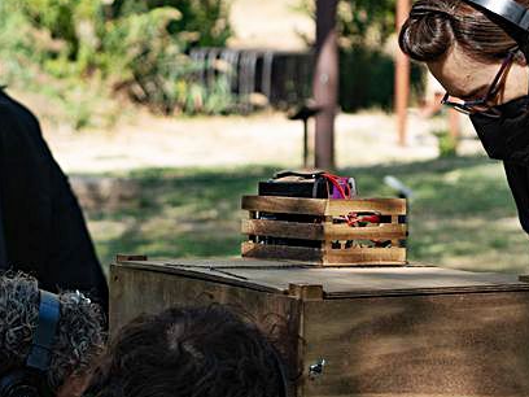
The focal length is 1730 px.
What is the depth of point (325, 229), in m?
2.670
